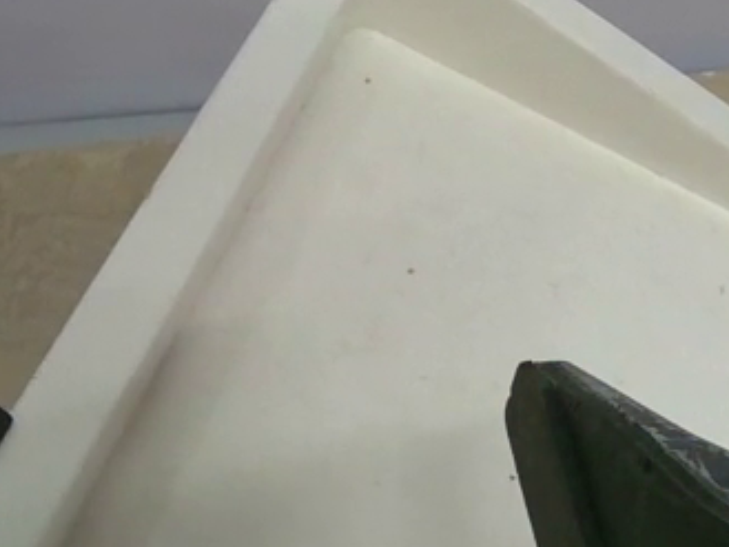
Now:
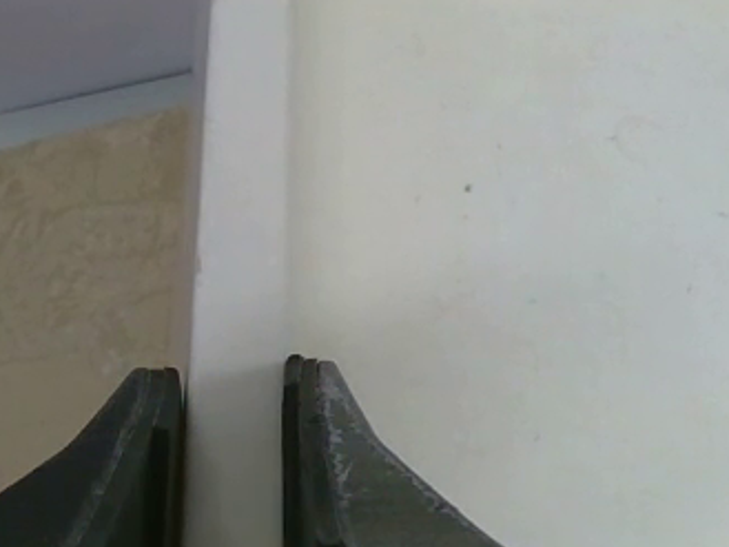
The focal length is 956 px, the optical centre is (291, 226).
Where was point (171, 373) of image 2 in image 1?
on the gripper
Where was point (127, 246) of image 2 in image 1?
[92, 255]
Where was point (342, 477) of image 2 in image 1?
on the gripper
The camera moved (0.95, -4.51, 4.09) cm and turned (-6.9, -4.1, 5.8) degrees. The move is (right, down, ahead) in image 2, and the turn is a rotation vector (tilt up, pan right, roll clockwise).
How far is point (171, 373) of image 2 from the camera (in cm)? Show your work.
Match in image 1: it moves with the camera, so can't triangulate
Depth by eye ≈ 13.9 cm
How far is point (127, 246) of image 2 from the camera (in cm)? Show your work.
Match in image 1: (92, 255)
Lens distortion: small
Without the rotation = (92, 255) rotated by (6.9, 4.1, -5.8) degrees = (160, 157)
Shift in y = 157 - 246 = -89 px
Pixels from centre = 157 - 226 = -69 px
Depth = (focal length * move down - pixels from centre * move ahead) / shift = (956 * (-4.51) - (-69) * 4.09) / (-89) = (-4311.56 - (-282.21)) / (-89) = -4029.35 / (-89) = 45.3 cm
